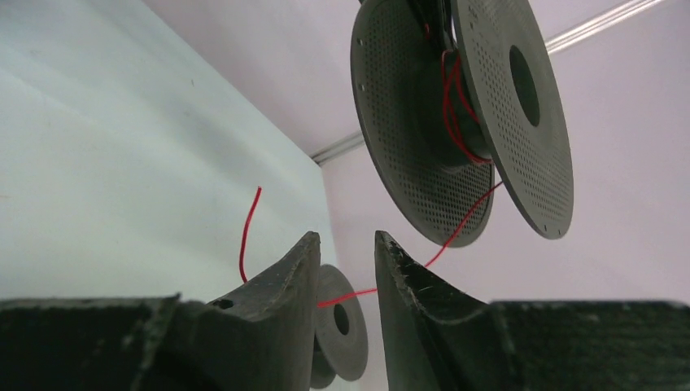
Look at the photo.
Tell me the distance between the camera and the spot at pixel (193, 58).
=> About 24.7 inches.
For this image, determine the depth of the spot at pixel (652, 294).
=> About 22.7 inches.
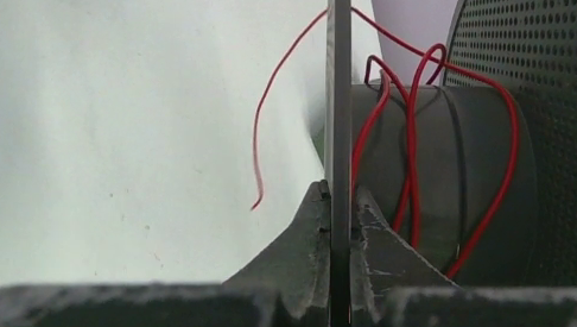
Tell me the distance between the camera and the spot at pixel (299, 38).
=> About 24.6 inches.
For this image, determine the depth of the spot at pixel (422, 138).
=> About 6.4 inches.
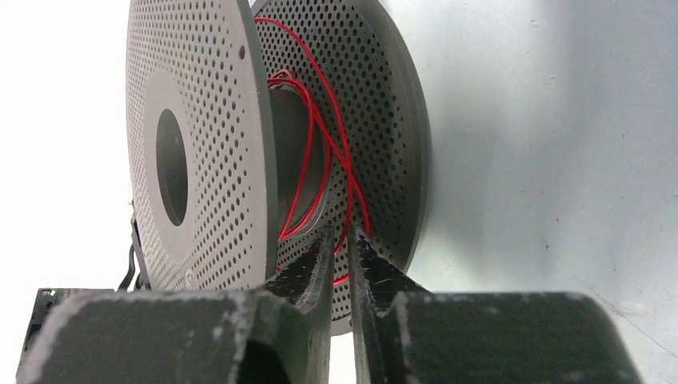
Tell me the distance between the camera and the spot at pixel (213, 174).
=> About 4.7 inches.
For this image, determine the depth of the spot at pixel (61, 102).
=> About 20.6 inches.
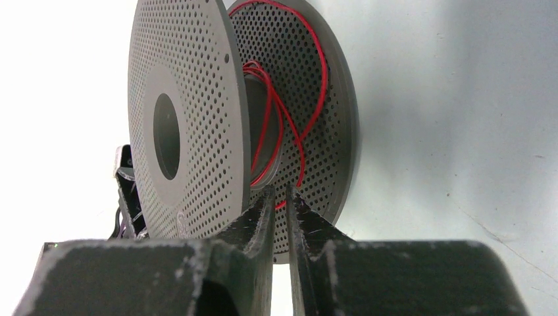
Tell me the distance between the camera and the spot at pixel (506, 120).
=> About 3.7 inches.
For this image, determine the depth of the spot at pixel (225, 60).
=> About 4.3 inches.
